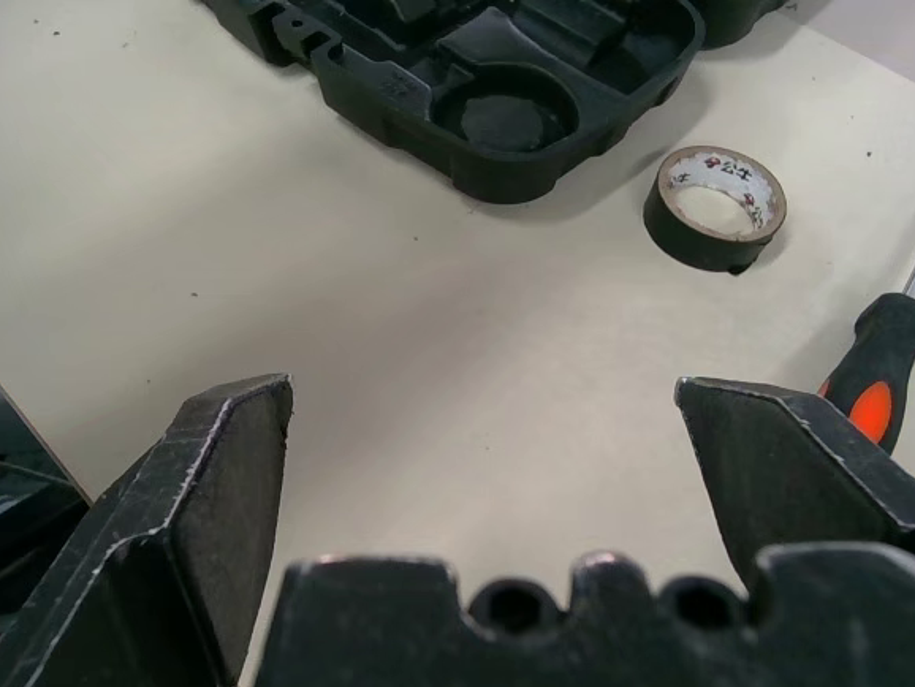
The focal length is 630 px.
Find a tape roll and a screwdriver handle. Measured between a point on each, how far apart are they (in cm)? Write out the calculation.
Tape roll: at (727, 249), depth: about 22.9 cm
Screwdriver handle: at (868, 387), depth: about 20.0 cm
Difference in the image plane: about 6.1 cm
Depth difference = 22.9 - 20.0 = 2.9 cm
Straight-line distance = sqrt(difference in the image plane^2 + depth difference^2) = sqrt(6.1^2 + 2.9^2) = 6.8 cm
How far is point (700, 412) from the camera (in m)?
0.10
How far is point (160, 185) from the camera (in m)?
0.24
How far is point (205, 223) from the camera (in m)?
0.24
